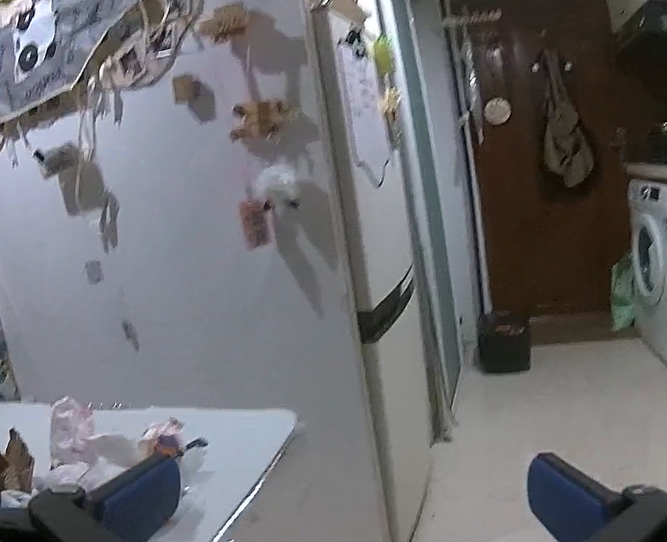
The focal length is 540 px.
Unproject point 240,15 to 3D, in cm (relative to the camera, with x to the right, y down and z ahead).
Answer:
(-19.8, -53.7, 102.5)

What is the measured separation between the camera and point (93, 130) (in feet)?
3.99

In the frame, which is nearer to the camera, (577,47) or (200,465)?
(200,465)

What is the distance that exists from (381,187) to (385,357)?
413 millimetres

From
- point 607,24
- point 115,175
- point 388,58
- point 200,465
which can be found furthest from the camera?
point 607,24

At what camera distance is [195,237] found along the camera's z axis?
1189mm

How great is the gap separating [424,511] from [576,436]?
0.67 meters

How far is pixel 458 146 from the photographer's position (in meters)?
2.81

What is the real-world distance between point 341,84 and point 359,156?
0.535ft

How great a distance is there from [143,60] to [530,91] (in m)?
2.35

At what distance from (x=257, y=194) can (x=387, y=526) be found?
0.85m

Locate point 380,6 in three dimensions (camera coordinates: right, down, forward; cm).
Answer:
(14.4, -88.9, 164.3)

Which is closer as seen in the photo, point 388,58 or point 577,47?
point 388,58

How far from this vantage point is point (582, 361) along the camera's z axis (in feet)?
7.87

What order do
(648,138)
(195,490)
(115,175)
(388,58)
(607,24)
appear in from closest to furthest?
1. (195,490)
2. (115,175)
3. (388,58)
4. (648,138)
5. (607,24)

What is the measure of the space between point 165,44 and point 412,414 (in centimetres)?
117.6

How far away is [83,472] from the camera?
44.5 centimetres

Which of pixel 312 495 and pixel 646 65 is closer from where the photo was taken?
pixel 312 495

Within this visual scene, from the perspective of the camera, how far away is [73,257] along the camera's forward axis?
1311 millimetres

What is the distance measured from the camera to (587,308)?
2922mm

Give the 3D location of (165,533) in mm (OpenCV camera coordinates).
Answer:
(-137, 206, 377)

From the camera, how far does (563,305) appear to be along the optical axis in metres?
2.96

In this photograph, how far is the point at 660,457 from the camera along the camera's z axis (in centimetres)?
147.0
